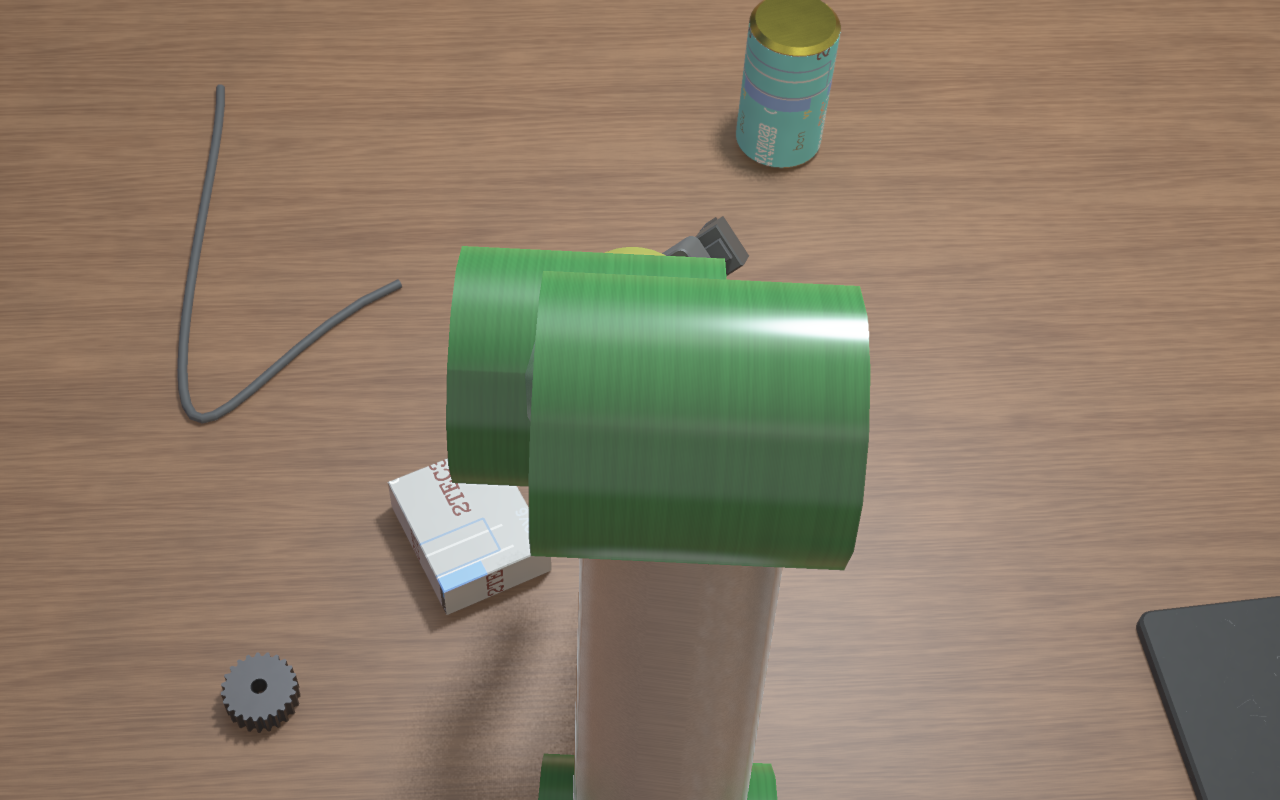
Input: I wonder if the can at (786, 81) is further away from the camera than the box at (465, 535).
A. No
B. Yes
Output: B
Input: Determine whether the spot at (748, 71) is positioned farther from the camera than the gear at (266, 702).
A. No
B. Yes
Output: B
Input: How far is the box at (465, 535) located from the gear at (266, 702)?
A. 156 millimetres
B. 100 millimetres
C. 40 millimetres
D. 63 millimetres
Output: A
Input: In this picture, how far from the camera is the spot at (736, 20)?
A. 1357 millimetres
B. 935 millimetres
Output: A
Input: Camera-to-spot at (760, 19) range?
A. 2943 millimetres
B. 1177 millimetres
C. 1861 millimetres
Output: B
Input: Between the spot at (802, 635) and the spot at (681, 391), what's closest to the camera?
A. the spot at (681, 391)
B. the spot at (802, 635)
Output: A
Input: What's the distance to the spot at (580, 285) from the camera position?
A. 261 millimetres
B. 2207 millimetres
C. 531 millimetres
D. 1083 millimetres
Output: C
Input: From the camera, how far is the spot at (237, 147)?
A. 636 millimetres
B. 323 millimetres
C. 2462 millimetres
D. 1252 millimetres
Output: D
